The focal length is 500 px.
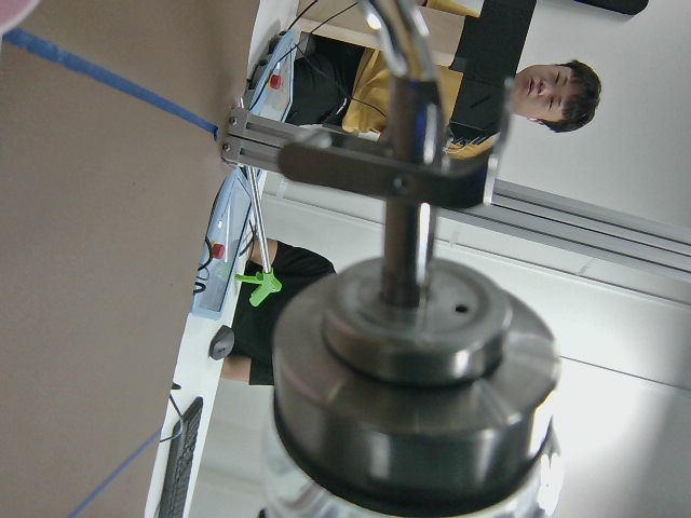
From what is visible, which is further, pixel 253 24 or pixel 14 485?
pixel 253 24

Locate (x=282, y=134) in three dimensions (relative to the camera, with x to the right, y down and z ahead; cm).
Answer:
(-7.8, -14.9, 60.4)

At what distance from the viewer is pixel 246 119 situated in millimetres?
605

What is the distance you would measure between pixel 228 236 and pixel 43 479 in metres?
0.654

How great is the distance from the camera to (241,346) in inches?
62.22

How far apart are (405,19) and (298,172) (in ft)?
0.196

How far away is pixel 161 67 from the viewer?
42.5 centimetres

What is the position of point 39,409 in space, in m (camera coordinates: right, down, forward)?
(-0.234, 0.116, 0.379)

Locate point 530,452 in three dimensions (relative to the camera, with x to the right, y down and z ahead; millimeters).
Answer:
(57, 61, 155)

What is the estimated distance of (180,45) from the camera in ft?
1.477

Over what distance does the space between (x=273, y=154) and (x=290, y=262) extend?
100.3 cm

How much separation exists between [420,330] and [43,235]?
29.0 centimetres

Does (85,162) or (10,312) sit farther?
(85,162)

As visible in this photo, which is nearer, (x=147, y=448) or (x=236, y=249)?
(x=147, y=448)

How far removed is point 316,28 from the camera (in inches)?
47.73

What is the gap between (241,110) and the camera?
0.608 meters

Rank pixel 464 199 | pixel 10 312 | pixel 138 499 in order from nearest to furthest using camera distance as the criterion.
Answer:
pixel 464 199
pixel 10 312
pixel 138 499

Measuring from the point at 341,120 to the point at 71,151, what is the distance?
4.687 feet

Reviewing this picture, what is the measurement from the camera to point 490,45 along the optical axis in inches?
48.08

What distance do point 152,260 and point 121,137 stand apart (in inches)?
6.06

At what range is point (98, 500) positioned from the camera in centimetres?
53.4

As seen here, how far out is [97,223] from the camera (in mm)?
393

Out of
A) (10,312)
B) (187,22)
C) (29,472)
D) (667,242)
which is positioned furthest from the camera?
(667,242)
